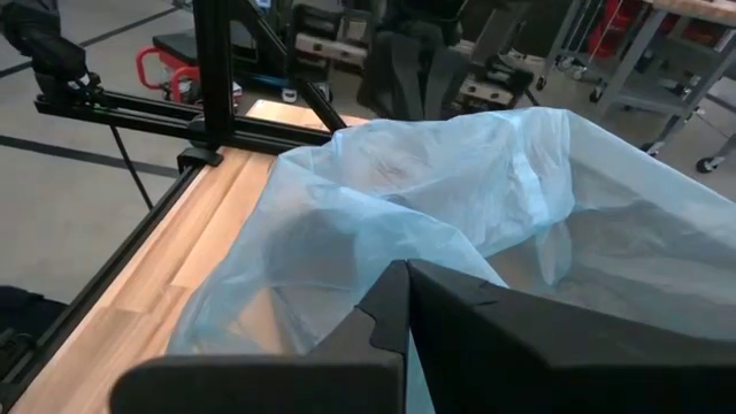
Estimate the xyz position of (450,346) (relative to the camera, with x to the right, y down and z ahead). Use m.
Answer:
(0.013, 0.022, 0.060)

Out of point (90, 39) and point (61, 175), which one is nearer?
point (61, 175)

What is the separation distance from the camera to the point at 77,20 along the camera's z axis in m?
2.893

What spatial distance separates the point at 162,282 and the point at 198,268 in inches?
1.41

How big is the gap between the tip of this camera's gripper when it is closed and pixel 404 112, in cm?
14.7

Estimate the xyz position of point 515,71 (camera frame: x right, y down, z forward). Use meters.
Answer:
(0.108, -0.101, 0.273)

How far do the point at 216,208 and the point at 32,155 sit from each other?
1826mm

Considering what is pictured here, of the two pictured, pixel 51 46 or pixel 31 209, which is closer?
pixel 51 46

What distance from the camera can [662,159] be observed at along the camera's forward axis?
280.6 cm

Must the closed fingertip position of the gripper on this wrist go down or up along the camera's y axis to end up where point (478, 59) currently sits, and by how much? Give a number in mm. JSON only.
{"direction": "up", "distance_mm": 128}

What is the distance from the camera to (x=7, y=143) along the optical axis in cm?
172.5

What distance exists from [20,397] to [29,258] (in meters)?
1.354

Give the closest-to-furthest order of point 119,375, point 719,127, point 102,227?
point 119,375
point 102,227
point 719,127

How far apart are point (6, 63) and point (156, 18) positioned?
1309 mm

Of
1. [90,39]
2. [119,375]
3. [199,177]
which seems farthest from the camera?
[90,39]

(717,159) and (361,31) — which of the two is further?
(717,159)

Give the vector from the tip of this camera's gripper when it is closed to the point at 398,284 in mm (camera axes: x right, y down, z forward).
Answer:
(-4, -1, -22)

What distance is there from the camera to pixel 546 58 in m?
3.805

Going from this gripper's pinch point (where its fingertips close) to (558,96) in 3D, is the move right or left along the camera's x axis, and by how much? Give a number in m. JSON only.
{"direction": "right", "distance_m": 1.805}

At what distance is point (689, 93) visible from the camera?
2760 mm

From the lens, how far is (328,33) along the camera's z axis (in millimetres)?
246

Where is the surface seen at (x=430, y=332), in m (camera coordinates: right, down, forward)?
(0.011, 0.023, 0.068)

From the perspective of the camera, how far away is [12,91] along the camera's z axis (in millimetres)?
2057

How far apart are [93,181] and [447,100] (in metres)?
1.870

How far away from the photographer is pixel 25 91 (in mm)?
2085

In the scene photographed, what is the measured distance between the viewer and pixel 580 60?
374.3 cm
